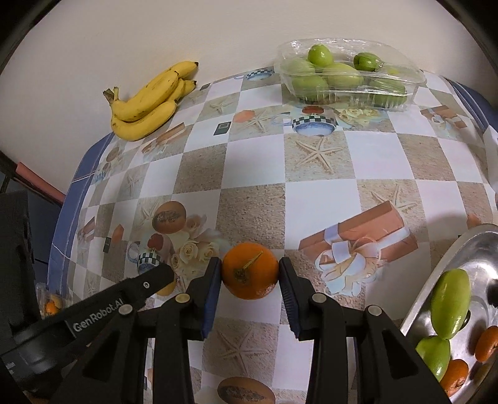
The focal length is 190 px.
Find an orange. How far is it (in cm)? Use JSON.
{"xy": [249, 267], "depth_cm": 10.4}
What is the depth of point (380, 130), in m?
0.157
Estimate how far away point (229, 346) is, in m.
0.133
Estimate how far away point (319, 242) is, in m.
0.143
